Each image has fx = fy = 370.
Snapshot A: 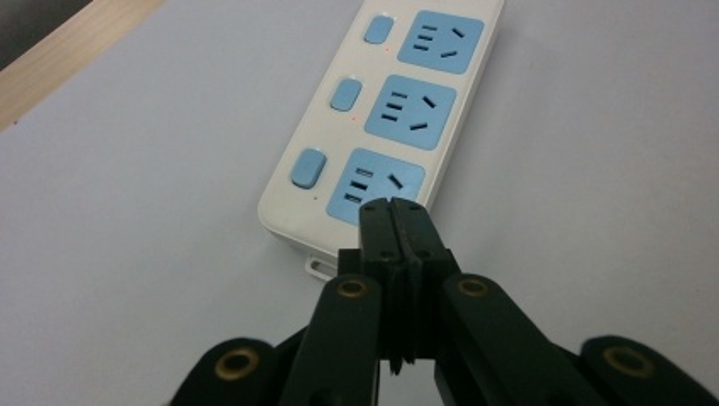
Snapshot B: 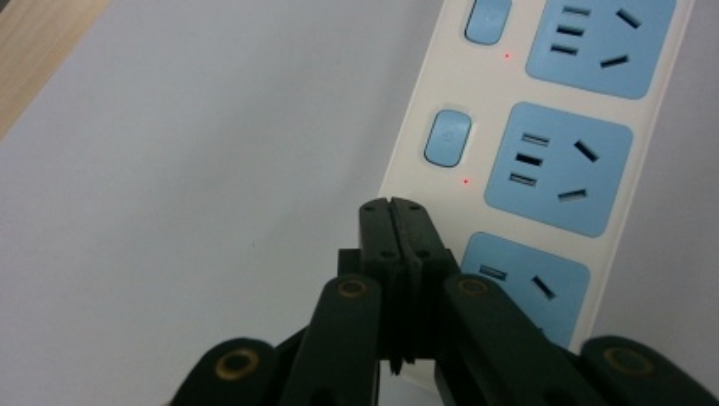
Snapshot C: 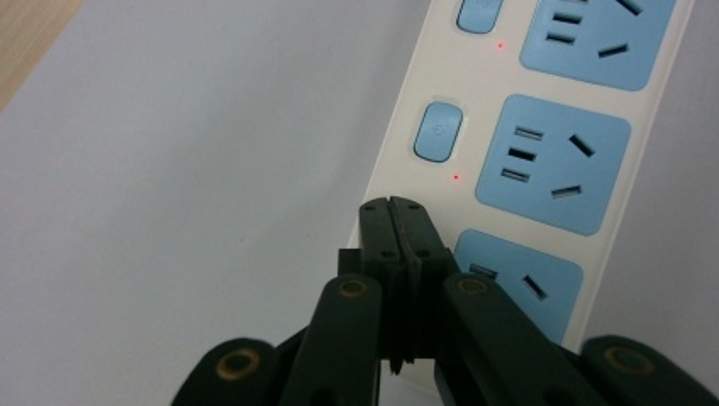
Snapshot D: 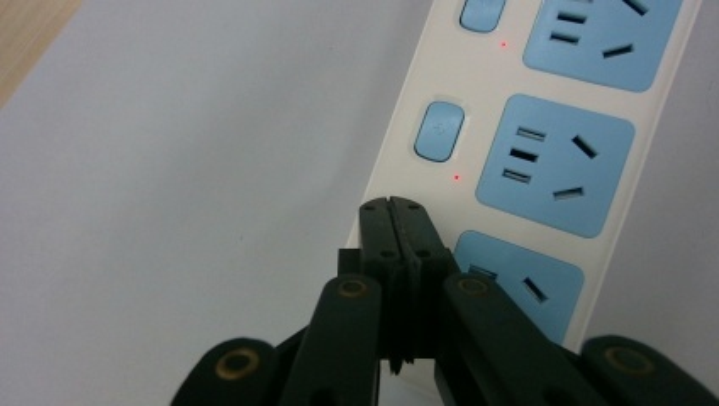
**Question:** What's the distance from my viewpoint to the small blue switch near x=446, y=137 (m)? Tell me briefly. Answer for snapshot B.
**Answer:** The small blue switch near x=446, y=137 sits about 0.117 metres away.

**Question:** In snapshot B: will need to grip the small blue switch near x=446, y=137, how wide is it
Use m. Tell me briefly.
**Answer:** Just about 0.011 metres.

